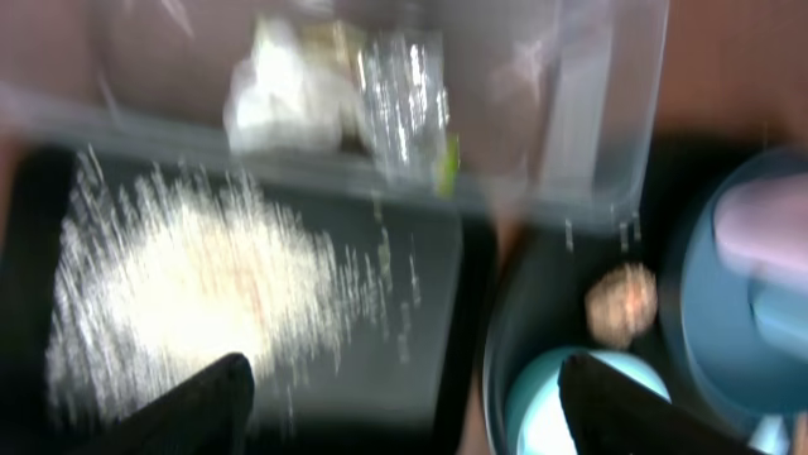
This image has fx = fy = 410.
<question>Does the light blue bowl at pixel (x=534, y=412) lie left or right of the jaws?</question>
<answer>Right</answer>
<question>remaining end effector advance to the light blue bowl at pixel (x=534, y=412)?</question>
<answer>5.1 in</answer>
